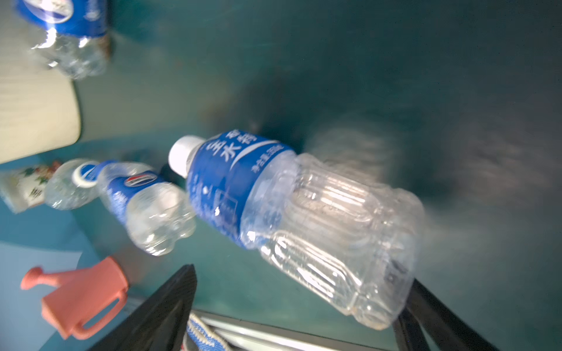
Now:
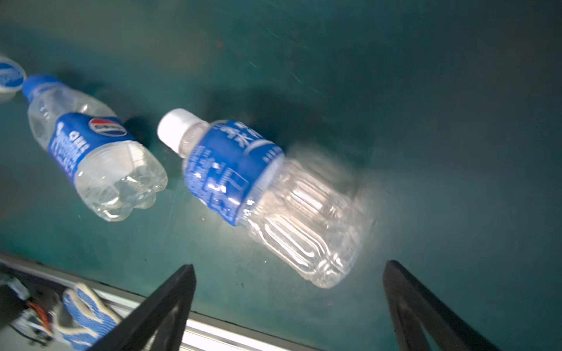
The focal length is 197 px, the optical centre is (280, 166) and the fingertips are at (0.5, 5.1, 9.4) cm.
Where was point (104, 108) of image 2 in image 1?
[142, 166]
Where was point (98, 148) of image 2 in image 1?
[132, 198]
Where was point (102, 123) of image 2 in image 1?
[136, 178]
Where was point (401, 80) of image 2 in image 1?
out of view
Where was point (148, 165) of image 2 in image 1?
[172, 198]
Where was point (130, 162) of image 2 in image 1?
[156, 201]
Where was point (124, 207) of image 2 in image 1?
[166, 240]
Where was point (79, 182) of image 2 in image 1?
[130, 230]
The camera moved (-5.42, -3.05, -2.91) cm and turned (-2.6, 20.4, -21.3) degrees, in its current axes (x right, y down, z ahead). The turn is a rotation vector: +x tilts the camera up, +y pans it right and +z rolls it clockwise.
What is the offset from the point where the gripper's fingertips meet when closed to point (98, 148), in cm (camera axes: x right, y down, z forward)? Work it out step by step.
Match in image 1: (132, 198)
Lens distortion: small
Corrected for the turn = (132, 198) rotated by (2.6, -20.4, 21.3) degrees = (-27, 102)
Shift in x = -27 − 98 = -125 px
Pixels from centre = -27 − 280 = -307 px
Depth = (focal length × move right − pixels from centre × move ahead) / shift = (197 × (-5.42) − (-307) × (-2.91)) / (-125) = (-1067.74 − 893.37) / (-125) = -1961.11 / (-125) = 15.7 cm
Right of the camera ≈ -14.6 cm
Down from the camera ≈ -1.3 cm
From the fingertips = (right, down, depth) − fingertips = (-14.6, -1.3, 15.7) − (0.5, 5.1, 9.4) = (-15.1, -6.4, 6.3) cm
Between the fingers? no
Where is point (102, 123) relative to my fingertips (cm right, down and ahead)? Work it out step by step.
Match in image 1: (136, 178)
Lens distortion: small
Corrected for the turn = (136, 178) rotated by (2.6, -20.4, 21.3) degrees = (-7, 78)
Shift in x = -7 − 102 = -109 px
Pixels from centre = -7 − 280 = -287 px
Depth = (focal length × move right − pixels from centre × move ahead) / shift = (197 × (-5.42) − (-287) × (-2.91)) / (-109) = (-1067.74 − 835.17) / (-109) = -1902.91 / (-109) = 17.5 cm
Right of the camera ≈ -15.9 cm
Down from the camera ≈ -3.5 cm
From the fingertips = (right, down, depth) − fingertips = (-15.9, -3.5, 17.5) − (0.5, 5.1, 9.4) = (-16.4, -8.6, 8.1) cm
Between the fingers? no
